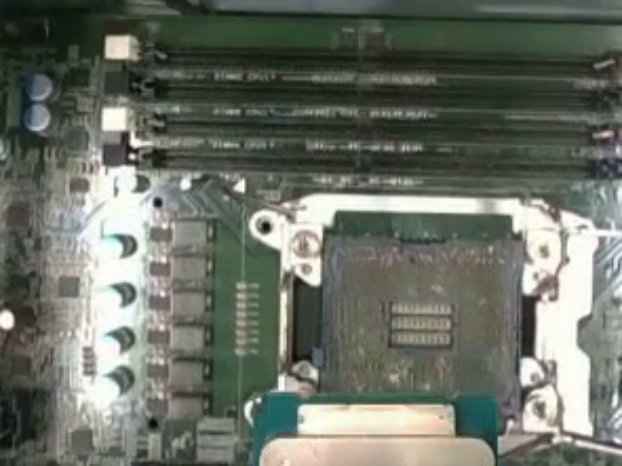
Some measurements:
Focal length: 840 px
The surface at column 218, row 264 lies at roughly 252 millimeters from the camera.
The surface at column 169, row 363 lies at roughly 252 millimeters from the camera.
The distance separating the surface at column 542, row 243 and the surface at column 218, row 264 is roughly 96 millimeters.
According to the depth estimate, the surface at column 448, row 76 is 247 millimeters from the camera.
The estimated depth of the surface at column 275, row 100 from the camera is 249 millimeters.
